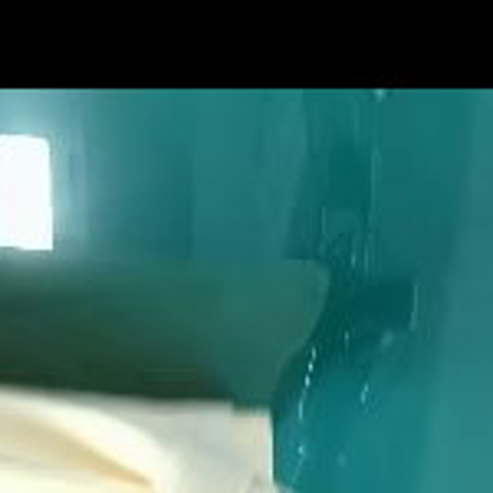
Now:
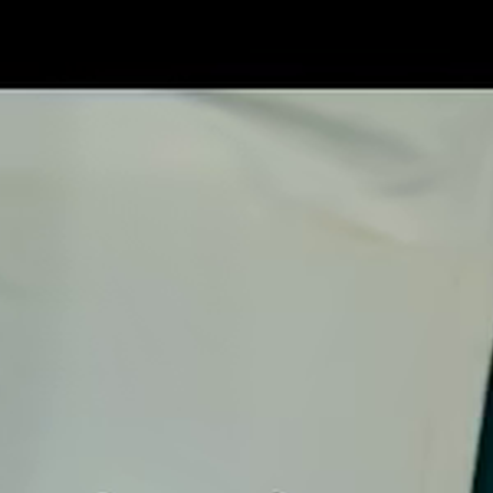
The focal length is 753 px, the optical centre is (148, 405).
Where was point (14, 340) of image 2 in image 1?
out of view
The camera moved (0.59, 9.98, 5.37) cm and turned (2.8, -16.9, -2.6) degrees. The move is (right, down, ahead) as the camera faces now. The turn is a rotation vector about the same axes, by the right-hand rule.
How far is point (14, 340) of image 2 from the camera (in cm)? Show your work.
In image 1: out of view, so can't triangulate
Depth ≈ 39.1 cm
